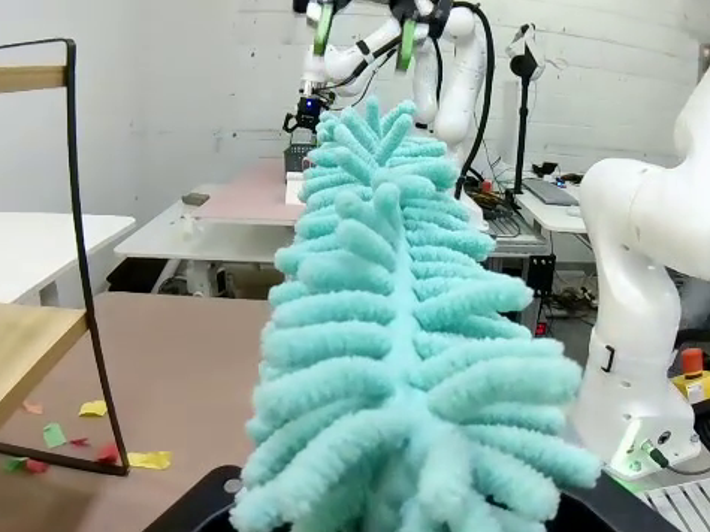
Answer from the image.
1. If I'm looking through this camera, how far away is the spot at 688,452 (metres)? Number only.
0.635
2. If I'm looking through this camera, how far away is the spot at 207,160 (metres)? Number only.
3.185
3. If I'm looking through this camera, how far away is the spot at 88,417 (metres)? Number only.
0.500
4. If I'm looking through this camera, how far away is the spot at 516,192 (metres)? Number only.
2.012
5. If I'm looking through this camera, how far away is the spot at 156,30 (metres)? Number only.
2.879
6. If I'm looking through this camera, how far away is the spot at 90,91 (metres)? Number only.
2.393
